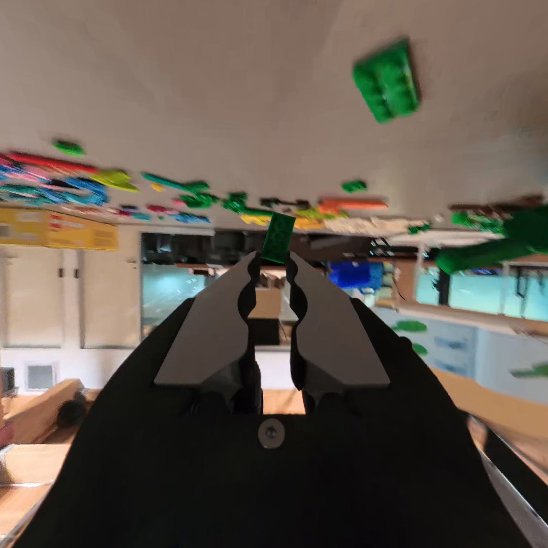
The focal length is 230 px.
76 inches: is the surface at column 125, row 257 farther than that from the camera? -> Yes.
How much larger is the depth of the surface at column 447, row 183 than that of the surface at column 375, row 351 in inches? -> Roughly 4.3 inches.
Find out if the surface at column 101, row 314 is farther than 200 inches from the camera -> No.
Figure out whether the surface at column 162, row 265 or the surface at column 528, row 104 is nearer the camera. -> The surface at column 528, row 104.
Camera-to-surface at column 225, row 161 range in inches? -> Roughly 6.3 inches.
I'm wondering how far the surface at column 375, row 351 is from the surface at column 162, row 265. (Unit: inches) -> Roughly 171.4 inches.
